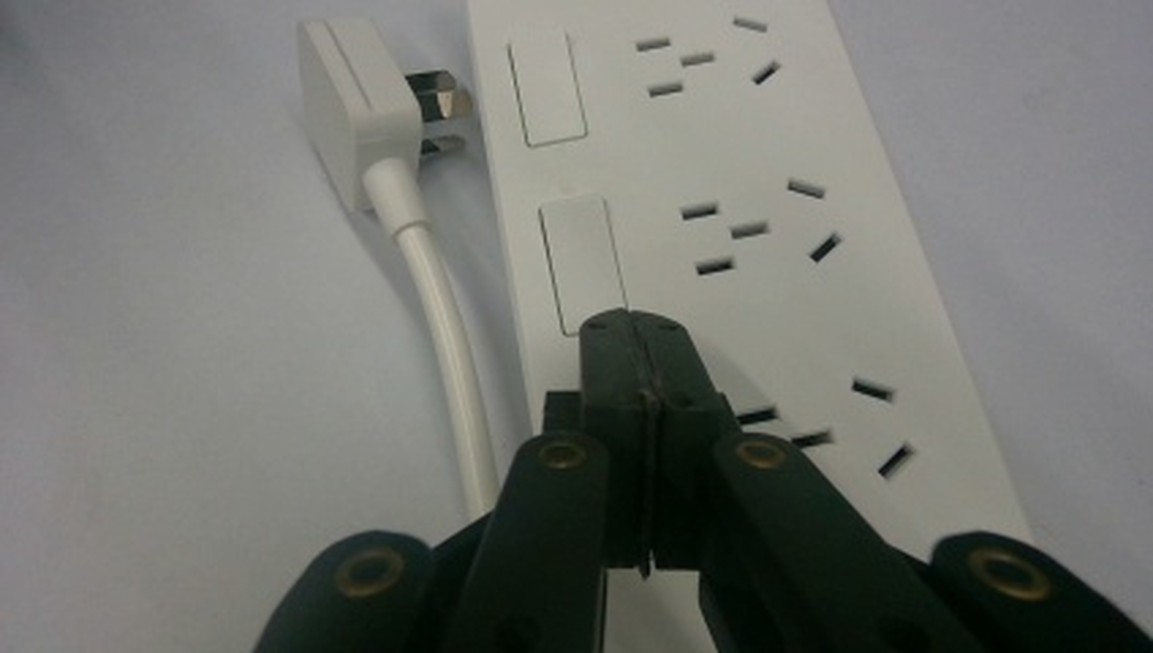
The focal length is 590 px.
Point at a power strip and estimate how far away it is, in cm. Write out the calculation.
Position in the image: (702, 205)
Edges: (514, 310), (918, 241)
Size in pixels = √((918 − 514)² + (310 − 241)²) = 410 px
Physical size ≈ 8.4 cm
Depth = focal length × physical size ÷ size in pixels = 590 × 8.4 ÷ 410 = 12.1 cm
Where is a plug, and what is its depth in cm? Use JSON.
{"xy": [371, 107], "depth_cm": 12.4}
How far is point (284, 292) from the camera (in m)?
0.150
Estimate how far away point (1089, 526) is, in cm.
12.6
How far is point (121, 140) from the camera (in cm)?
16.5
